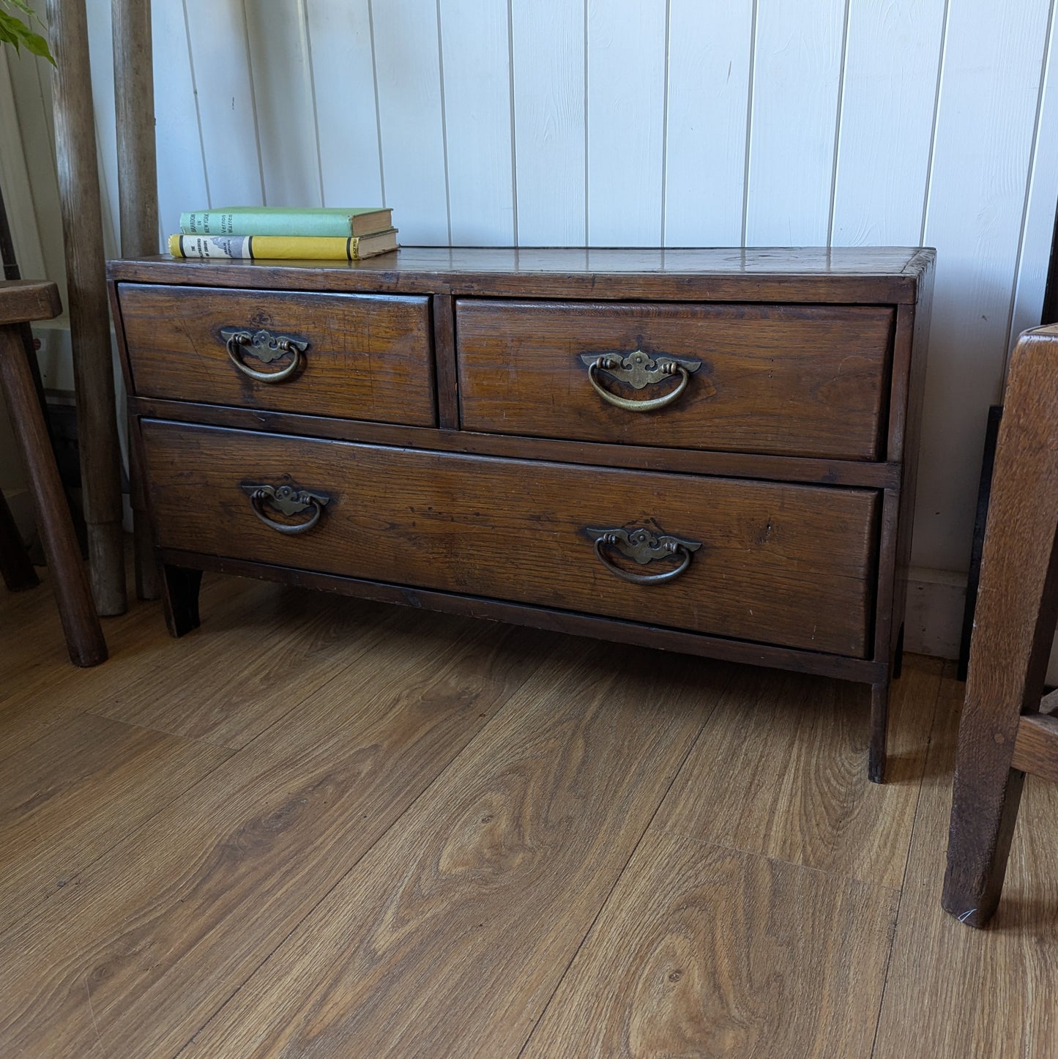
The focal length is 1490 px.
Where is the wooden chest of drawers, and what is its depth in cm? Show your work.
Pixel: (548, 439)
Endpoints: (135, 400), (911, 477)
Apparent size = sqrt((911 - 135)^2 + (477 - 400)^2) = 780 px
True size: about 60.8 cm
Distance from the camera = focal length * true size / apparent size = 1490 * 60.8 / 780 = 116.1 cm
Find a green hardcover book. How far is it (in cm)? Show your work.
Pixel: (286, 220)
Endpoints: (180, 220), (392, 218)
Apparent size = sqrt((392 - 180)^2 + (220 - 218)^2) = 212 px
True size: about 18.0 cm
Distance from the camera = focal length * true size / apparent size = 1490 * 18.0 / 212 = 126.5 cm
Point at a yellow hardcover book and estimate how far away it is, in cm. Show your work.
Pixel: (284, 247)
Endpoints: (170, 247), (396, 244)
Apparent size = sqrt((396 - 170)^2 + (247 - 244)^2) = 226 px
True size: about 19.2 cm
Distance from the camera = focal length * true size / apparent size = 1490 * 19.2 / 226 = 126.6 cm
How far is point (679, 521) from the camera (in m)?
1.146
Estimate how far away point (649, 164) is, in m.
1.330
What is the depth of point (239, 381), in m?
1.269
